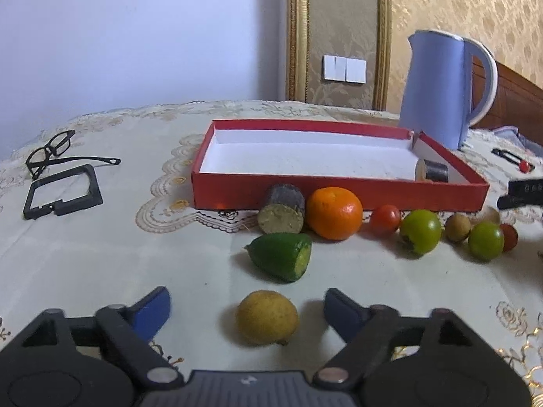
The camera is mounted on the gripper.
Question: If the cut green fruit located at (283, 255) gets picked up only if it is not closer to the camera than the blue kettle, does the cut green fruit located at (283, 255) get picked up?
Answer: No

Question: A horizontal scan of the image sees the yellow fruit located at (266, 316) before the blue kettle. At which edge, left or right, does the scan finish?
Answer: Right

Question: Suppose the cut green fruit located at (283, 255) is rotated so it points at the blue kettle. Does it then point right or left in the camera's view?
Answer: Right

